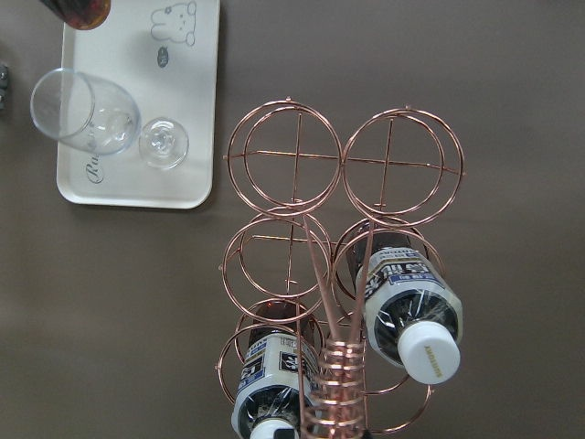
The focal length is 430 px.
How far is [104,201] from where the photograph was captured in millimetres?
564

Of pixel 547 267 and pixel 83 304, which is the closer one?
pixel 547 267

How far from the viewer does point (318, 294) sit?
525 mm

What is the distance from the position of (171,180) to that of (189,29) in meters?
0.197

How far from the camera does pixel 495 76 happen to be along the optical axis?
1.620 ft

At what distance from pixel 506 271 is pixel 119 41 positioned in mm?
568

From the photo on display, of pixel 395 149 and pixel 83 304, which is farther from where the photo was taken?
pixel 83 304

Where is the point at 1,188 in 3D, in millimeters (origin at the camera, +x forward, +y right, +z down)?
(590, -406, -46)

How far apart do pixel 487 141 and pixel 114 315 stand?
0.515 m

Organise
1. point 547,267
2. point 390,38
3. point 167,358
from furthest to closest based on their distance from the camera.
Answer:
point 167,358
point 390,38
point 547,267

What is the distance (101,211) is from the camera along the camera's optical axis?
566 millimetres

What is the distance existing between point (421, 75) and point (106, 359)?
54.0 centimetres

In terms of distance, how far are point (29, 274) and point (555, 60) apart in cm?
71.6

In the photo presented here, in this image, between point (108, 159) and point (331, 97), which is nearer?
point (331, 97)

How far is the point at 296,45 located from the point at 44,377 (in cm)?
55.4

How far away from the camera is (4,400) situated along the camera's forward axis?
0.586 m

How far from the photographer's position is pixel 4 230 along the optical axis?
1.932 feet

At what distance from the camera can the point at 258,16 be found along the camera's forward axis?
541mm

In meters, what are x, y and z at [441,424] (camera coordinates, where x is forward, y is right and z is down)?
(0.498, 0.174, 0.238)

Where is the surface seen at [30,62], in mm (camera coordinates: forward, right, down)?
(587, -364, -221)

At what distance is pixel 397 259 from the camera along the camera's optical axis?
0.317m

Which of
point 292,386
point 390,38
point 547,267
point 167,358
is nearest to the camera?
point 292,386

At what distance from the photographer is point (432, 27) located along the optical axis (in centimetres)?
50.6
